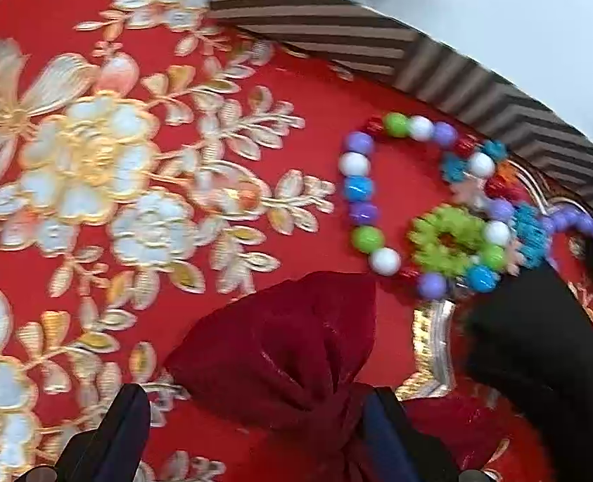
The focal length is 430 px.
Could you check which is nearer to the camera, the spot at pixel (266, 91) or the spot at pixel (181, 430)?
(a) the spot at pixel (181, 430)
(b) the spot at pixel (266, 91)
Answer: a
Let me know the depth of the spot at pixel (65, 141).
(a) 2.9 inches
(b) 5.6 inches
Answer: b
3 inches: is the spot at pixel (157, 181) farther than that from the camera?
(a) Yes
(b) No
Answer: a
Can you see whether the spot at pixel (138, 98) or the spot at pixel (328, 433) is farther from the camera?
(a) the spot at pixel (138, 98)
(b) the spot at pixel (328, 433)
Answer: a
